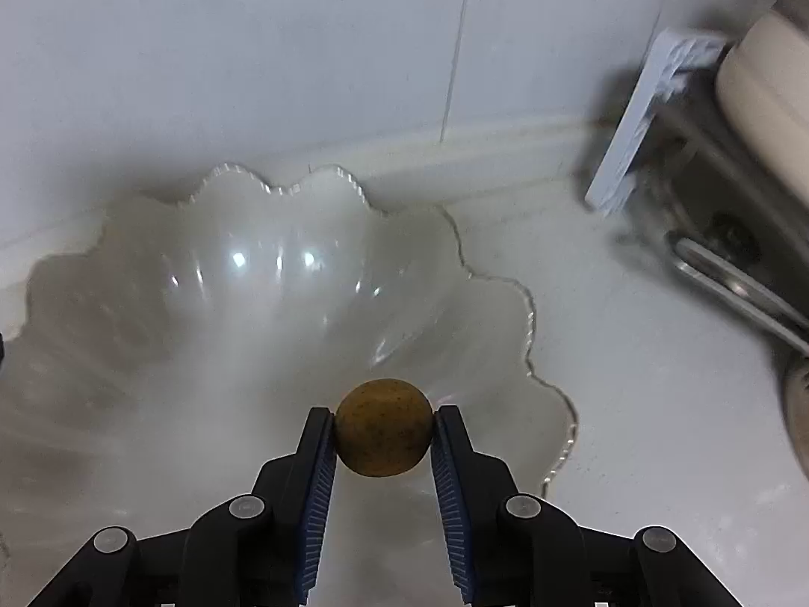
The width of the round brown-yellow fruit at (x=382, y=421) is 2.5 cm.
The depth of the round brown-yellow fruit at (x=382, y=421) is 11.1 cm.
